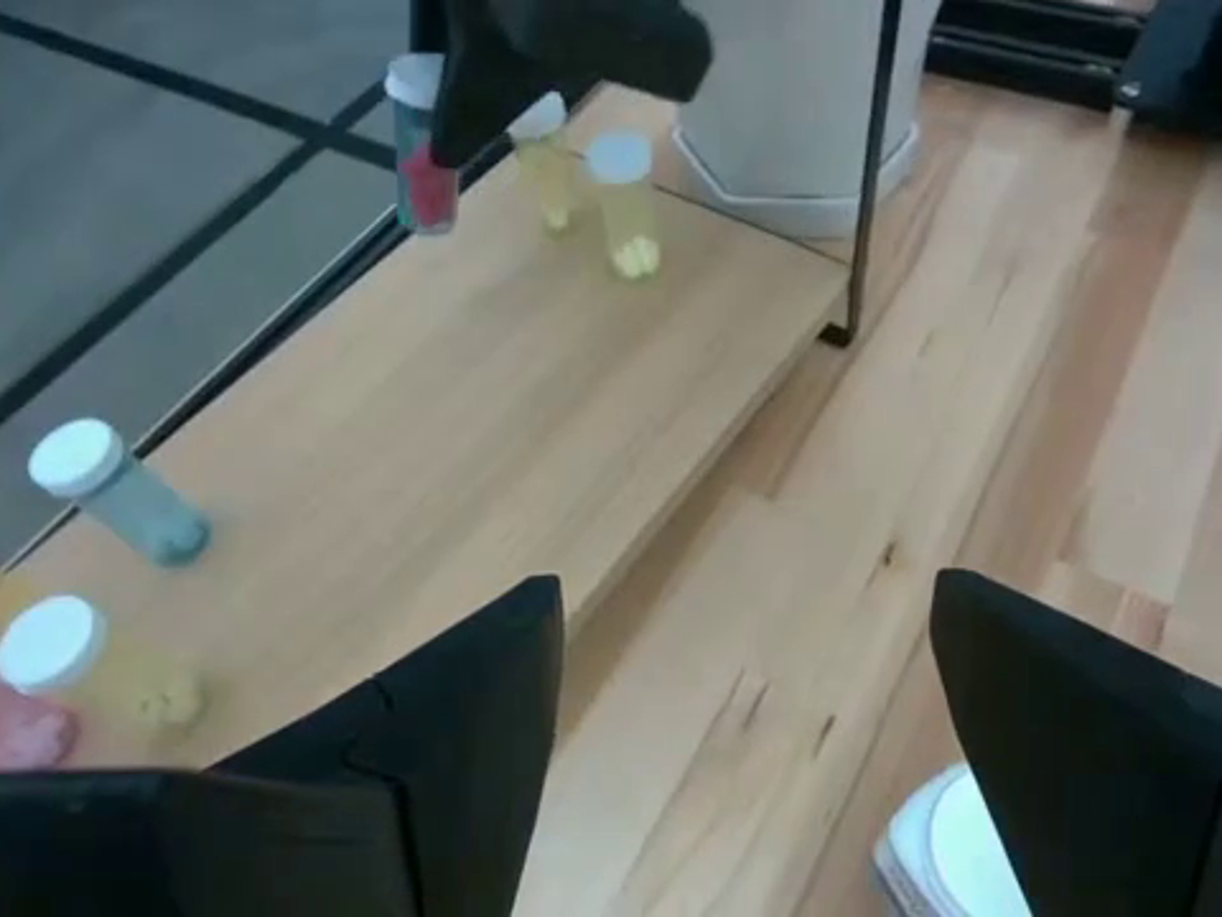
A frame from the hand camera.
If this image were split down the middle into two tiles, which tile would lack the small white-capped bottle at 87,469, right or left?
Right
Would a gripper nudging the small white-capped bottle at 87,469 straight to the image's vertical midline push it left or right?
Right
